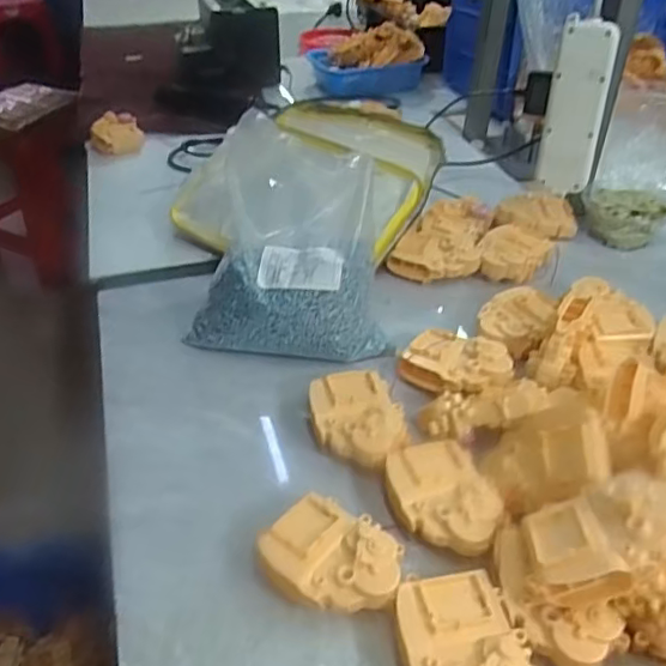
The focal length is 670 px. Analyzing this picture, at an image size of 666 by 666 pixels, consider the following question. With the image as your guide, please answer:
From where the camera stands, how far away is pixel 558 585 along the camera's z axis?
16.39 inches

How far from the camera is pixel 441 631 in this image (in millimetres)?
414

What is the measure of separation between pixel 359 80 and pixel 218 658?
108.3cm

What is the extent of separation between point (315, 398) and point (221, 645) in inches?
8.27

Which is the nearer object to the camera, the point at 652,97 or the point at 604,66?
the point at 604,66

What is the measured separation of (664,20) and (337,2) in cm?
84.0

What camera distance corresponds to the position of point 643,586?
40.8 cm

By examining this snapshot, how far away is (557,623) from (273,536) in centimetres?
19.1

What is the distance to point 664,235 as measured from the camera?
85.0 cm

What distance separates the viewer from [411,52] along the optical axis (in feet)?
4.173

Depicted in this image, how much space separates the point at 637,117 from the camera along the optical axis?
992mm

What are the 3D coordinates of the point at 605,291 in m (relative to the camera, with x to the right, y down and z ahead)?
(0.282, -0.043, 0.695)

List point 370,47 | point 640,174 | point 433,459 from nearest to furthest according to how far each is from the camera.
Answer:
point 433,459, point 640,174, point 370,47

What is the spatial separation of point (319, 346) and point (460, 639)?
0.297 meters

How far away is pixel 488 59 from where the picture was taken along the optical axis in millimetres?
1023

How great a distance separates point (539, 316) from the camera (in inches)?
26.02

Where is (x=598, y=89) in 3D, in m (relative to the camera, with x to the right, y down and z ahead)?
(0.288, -0.265, 0.728)

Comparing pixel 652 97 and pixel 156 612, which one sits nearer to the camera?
pixel 156 612

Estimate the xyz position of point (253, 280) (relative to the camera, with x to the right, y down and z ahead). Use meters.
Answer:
(-0.074, -0.048, 0.622)

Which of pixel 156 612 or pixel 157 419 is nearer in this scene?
pixel 156 612

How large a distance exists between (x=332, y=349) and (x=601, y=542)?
11.85 inches

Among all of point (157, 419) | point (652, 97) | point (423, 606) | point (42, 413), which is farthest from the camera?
point (42, 413)

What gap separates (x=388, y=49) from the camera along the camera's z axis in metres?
1.267
